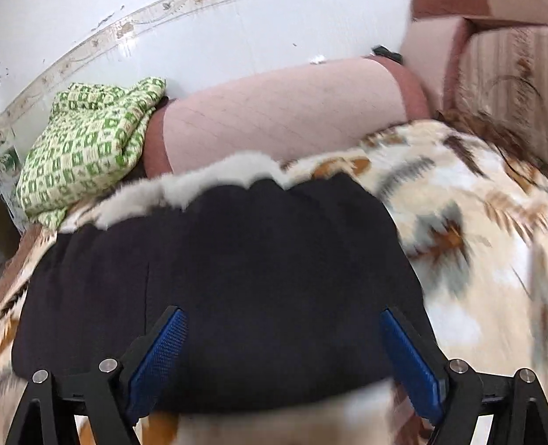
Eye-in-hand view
What's the depth of pixel 412,206 in this frame in cm? Round it.
35
pixel 67,254 vs pixel 90,354, which is further away
pixel 67,254
Checking: how far is pixel 268,280 from my camera right now in cm? Round it.
19
what is distance of pixel 82,113 to the camera
(Unit: cm) Round it.
66
Tell which is farther away: pixel 314,30 or pixel 216,438.
pixel 314,30
